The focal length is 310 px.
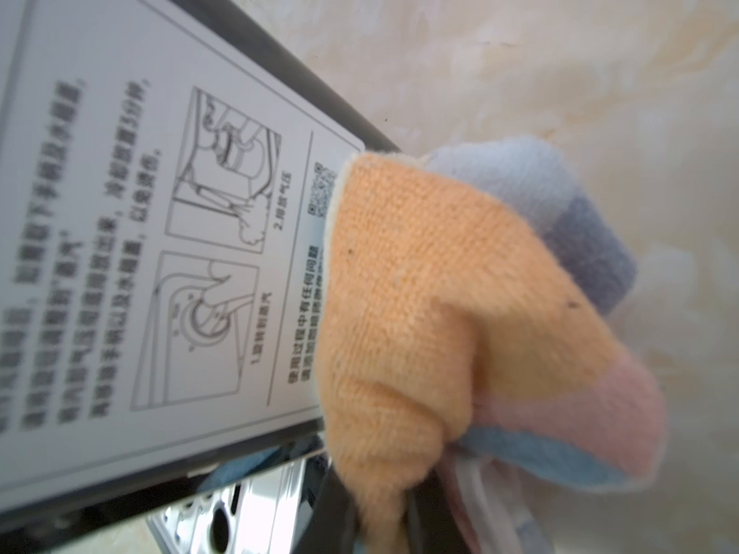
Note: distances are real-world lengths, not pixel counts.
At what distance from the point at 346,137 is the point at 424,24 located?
116 mm

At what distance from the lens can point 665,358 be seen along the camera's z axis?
0.282 ft

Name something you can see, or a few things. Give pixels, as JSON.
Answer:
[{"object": "cloth", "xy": [422, 297]}]

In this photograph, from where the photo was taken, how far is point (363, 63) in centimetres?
18.1

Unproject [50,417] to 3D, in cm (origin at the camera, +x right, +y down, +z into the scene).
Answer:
(-5.3, 2.2, 5.4)

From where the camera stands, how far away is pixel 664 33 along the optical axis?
0.308ft

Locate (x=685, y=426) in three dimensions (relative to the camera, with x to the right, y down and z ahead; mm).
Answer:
(84, 37, 82)

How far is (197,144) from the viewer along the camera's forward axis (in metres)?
0.063

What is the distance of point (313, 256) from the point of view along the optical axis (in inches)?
3.44

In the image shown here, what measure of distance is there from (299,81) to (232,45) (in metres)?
0.016

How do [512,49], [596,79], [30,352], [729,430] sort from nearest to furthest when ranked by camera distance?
[30,352] → [729,430] → [596,79] → [512,49]

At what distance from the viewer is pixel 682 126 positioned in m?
0.089

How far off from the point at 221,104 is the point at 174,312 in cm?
4.1

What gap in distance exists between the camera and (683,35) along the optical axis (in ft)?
0.298

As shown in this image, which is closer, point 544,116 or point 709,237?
point 709,237

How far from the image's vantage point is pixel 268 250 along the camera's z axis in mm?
77

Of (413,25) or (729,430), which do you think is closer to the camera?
(729,430)
